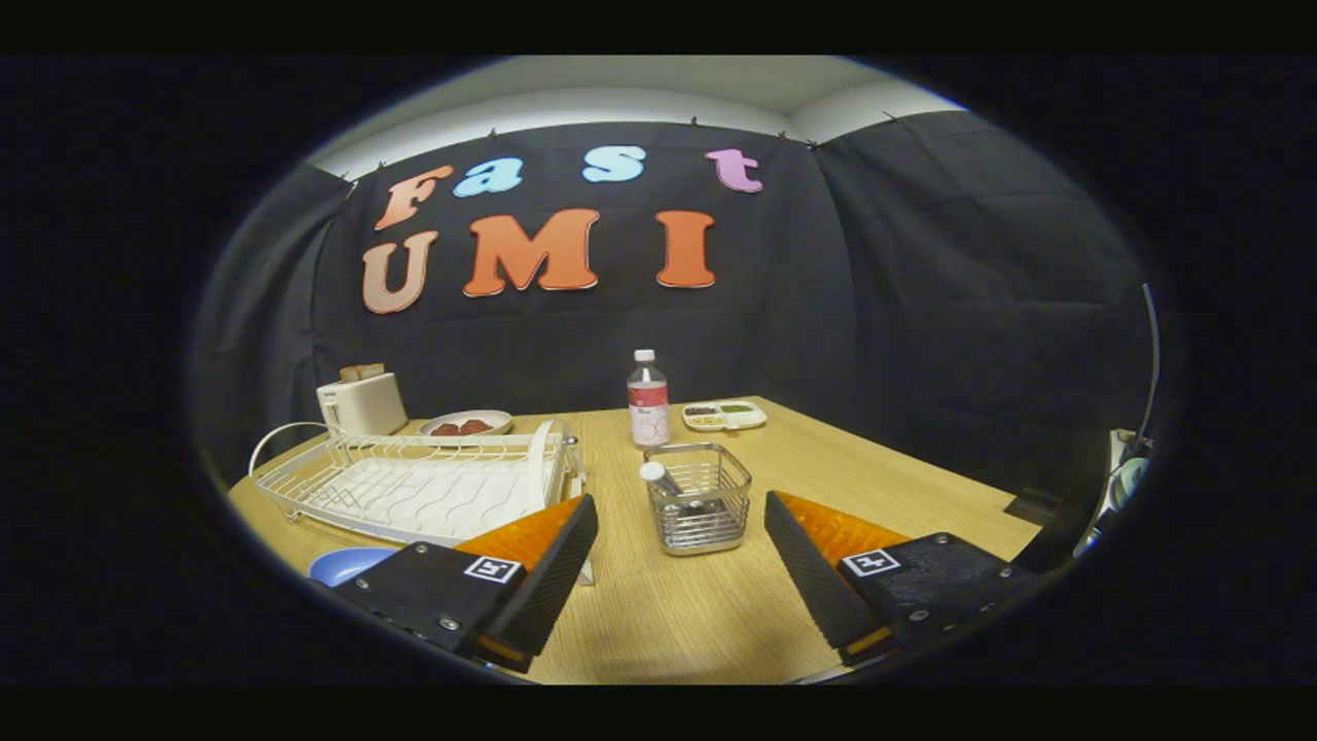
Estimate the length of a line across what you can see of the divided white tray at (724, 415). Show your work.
Real size ≈ 16.8 cm
Opposite edges: (681, 417), (766, 414)
Size in pixels = √((766 − 681)² + (417 − 414)²) = 85 px
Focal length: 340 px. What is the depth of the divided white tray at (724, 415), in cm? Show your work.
Distance = focal length × real size ÷ size in pixels = 340 × 16.8 ÷ 85 = 67.2 cm
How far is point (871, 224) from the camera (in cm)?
78.2
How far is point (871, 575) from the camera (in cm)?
6.1
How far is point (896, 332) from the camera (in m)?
0.802
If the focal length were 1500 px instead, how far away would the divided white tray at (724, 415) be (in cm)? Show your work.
Distance = focal length × real size ÷ size in pixels = 1500 × 16.8 ÷ 85 = 296.5 cm
